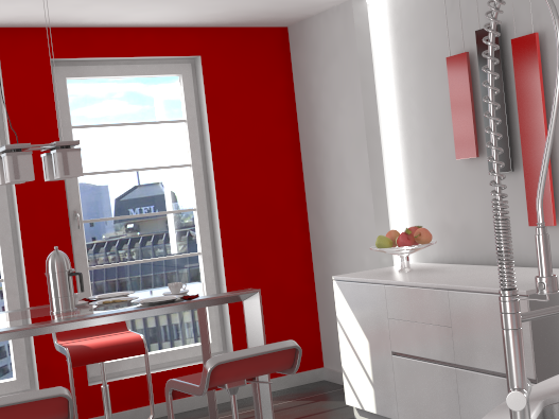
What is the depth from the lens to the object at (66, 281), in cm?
409.9
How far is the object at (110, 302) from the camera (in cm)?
420.0
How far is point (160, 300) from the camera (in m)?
4.068
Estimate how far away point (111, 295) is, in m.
4.476
